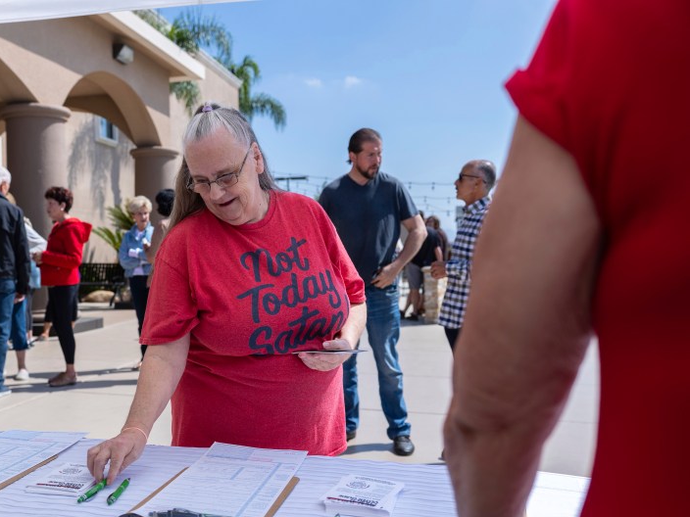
<question>Tell me the distance from the viewpoint to the eyeglasses located at 219,180.</question>
<answer>198 cm or so.</answer>
<question>How far away does the voter registration form located at 231,484 sit from the point where this was shot?</question>
<answer>Approximately 167 cm.</answer>
<question>Please tell me the depth of the surface at 300,382 as seen from the camera.</question>
<answer>The surface at 300,382 sits about 200 cm away.</answer>
<question>Tell me if the surface at 677,192 is beyond 38 cm from the camera.</question>
<answer>yep</answer>
<question>i need the depth for the surface at 655,473</question>
<answer>Close to 96 cm.</answer>
